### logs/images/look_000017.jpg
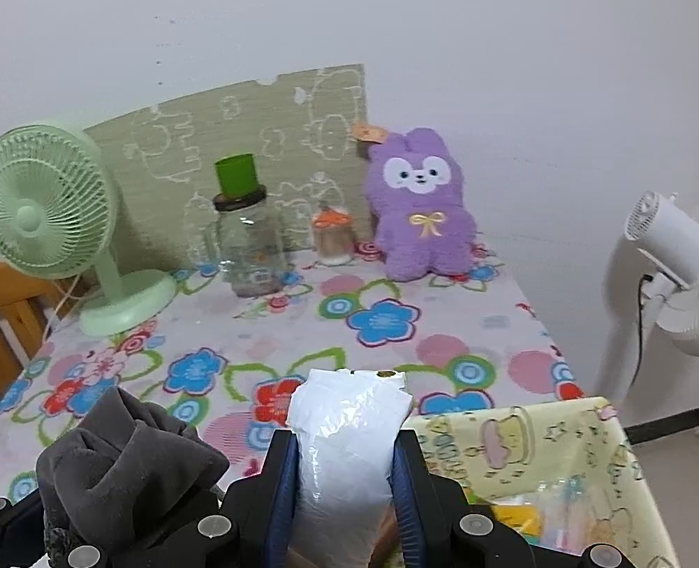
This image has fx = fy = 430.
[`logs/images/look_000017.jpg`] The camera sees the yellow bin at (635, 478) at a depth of 16.6 centimeters.
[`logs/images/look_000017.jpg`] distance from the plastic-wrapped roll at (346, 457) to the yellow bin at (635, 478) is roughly 16.6 centimeters
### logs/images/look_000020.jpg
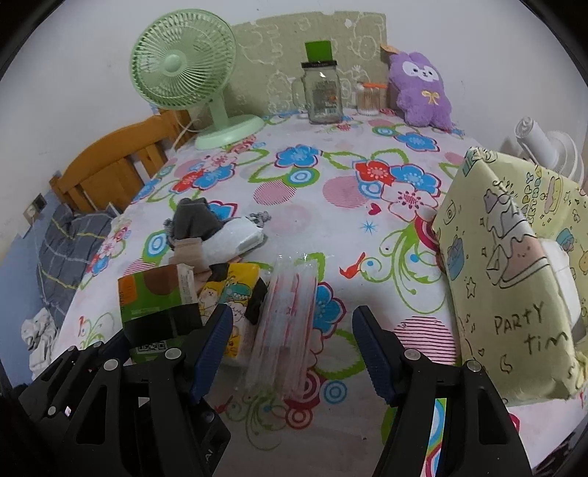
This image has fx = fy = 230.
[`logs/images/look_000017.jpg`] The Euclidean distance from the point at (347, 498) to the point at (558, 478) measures 20.2 centimeters.
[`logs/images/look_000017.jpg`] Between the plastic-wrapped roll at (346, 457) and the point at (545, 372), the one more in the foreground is the plastic-wrapped roll at (346, 457).
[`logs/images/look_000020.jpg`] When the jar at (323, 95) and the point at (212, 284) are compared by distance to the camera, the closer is the point at (212, 284).
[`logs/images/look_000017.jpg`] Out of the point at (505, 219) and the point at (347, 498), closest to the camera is the point at (347, 498).
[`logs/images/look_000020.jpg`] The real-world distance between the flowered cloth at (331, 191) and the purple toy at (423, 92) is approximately 35.6 centimeters.
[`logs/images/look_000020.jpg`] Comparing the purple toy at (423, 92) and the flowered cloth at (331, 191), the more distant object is the purple toy.
